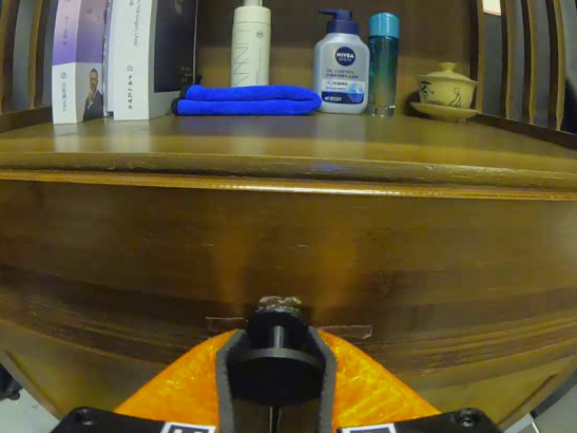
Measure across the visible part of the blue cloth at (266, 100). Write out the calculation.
Physical size ≈ 13.5 cm
Opposite edges: (176, 100), (321, 100)
Size in pixels = 321 − 176 = 145 px
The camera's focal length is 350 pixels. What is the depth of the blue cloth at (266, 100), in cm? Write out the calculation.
Depth = focal length × physical size ÷ size in pixels = 350 × 13.5 ÷ 145 = 32.6 cm
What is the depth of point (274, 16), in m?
0.413
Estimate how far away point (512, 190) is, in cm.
12.9
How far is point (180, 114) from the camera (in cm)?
29.9
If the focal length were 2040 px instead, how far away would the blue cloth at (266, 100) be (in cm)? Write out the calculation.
Depth = focal length × physical size ÷ size in pixels = 2040 × 13.5 ÷ 145 = 189.9 cm
